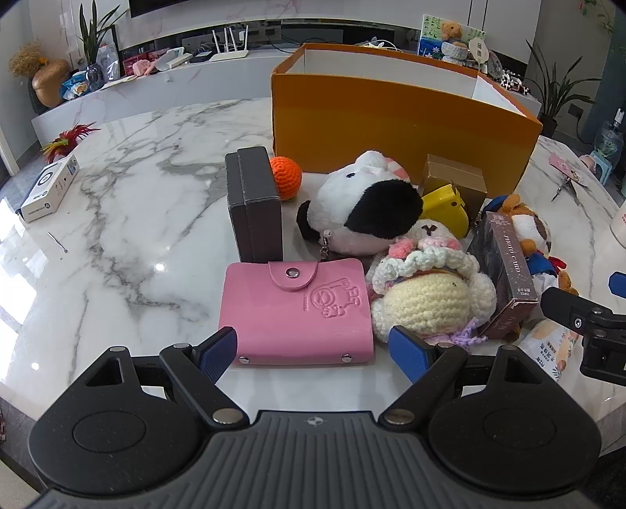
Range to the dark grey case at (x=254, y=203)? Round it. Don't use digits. eighteen centimetres
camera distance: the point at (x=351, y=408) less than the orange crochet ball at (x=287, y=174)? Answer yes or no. yes
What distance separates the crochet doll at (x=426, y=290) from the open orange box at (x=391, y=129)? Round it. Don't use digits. eighteen centimetres
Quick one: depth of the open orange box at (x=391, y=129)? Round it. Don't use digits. twenty-six centimetres
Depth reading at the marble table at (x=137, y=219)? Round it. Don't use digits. twenty-seven centimetres
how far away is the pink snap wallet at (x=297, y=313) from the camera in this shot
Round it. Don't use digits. nineteen centimetres
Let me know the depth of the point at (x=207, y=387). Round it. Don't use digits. seven centimetres
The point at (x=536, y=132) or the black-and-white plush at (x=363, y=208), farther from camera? the point at (x=536, y=132)
